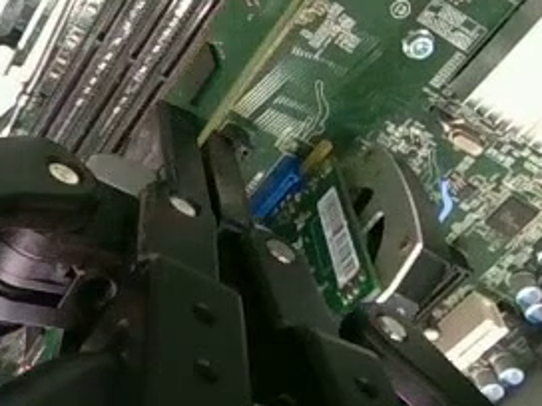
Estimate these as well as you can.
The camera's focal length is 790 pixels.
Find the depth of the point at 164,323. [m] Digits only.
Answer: 0.087
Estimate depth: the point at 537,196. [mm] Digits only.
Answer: 252
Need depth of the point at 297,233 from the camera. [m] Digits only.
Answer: 0.213
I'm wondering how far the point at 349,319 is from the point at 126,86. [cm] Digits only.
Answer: 11.8
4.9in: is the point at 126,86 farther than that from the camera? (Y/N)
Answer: Y.
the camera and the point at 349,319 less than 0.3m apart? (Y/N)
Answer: Y.
